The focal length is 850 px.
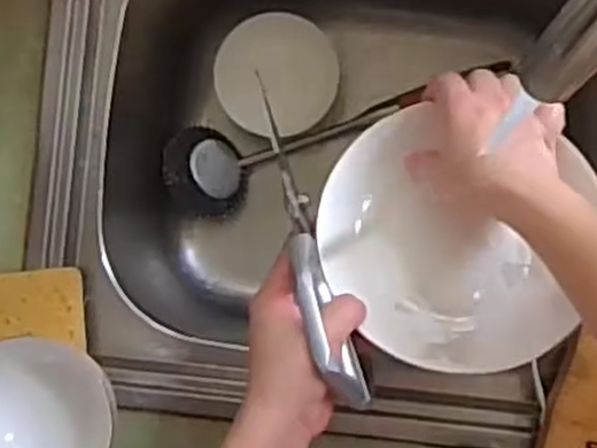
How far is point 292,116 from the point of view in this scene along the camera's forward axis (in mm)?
793

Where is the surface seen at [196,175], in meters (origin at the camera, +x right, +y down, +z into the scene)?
(-0.094, -0.045, 0.783)

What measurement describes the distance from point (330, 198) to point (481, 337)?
12.8 cm

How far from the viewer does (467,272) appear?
1.790 feet

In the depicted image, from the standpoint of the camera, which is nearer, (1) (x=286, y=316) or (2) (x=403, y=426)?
(1) (x=286, y=316)

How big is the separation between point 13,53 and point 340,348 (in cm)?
36.3

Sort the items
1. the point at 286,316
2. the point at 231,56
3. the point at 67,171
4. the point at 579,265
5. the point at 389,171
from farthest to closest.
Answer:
the point at 231,56 → the point at 67,171 → the point at 389,171 → the point at 286,316 → the point at 579,265

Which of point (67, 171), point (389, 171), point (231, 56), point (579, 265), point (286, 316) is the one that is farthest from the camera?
point (231, 56)

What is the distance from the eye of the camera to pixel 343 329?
0.496 metres

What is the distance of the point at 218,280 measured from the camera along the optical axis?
0.834 meters

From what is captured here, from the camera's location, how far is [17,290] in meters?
0.625

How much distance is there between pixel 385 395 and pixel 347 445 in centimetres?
4.9

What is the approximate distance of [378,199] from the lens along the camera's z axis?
56.3cm

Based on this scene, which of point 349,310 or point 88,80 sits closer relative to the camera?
point 349,310

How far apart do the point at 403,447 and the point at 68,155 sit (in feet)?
1.090

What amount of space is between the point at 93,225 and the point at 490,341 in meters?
0.318

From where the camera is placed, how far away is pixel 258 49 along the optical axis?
77.5 cm

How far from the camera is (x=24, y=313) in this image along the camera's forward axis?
24.74 inches

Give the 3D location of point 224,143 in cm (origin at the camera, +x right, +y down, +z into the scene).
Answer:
(-7.1, -7.8, 82.0)

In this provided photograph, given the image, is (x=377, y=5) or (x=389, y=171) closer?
(x=389, y=171)

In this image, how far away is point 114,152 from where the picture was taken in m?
0.670

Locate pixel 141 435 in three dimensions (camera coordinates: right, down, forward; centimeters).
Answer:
(-11.6, 15.7, 63.1)

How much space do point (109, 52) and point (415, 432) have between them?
0.369m
